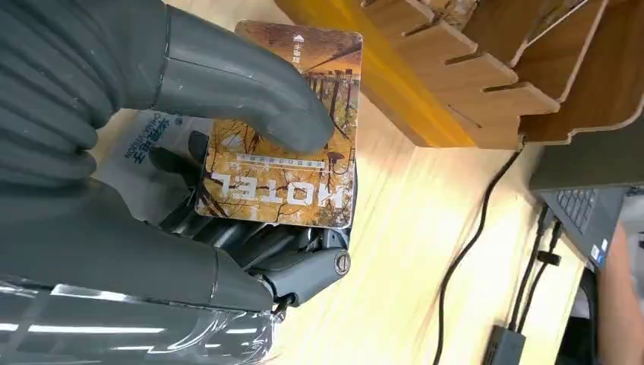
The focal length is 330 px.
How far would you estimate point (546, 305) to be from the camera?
0.492 metres

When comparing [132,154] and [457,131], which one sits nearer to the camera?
[132,154]

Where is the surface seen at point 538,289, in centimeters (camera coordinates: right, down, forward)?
(31.4, 15.2, 47.4)

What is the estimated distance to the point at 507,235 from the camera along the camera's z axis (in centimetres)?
42.2

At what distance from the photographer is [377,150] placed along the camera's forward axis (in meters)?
0.276

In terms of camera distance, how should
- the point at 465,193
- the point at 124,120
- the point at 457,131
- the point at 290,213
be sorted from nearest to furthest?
the point at 290,213 → the point at 124,120 → the point at 457,131 → the point at 465,193

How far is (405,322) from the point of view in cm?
31.3

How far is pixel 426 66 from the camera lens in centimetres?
19.8

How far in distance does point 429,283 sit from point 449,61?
226mm

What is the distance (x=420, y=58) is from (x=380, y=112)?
86mm

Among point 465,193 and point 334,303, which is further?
point 465,193

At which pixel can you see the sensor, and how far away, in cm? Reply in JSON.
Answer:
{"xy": [140, 145], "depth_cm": 17.1}

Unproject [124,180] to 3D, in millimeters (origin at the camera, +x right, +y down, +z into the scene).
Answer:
(-103, -2, 169)

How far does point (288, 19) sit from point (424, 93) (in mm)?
105

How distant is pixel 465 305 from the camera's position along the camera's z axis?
1.227 ft

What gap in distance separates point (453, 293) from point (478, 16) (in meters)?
0.273

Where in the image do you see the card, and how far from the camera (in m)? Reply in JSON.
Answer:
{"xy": [285, 194], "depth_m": 0.120}

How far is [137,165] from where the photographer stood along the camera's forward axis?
17.2cm

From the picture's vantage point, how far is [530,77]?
0.193m
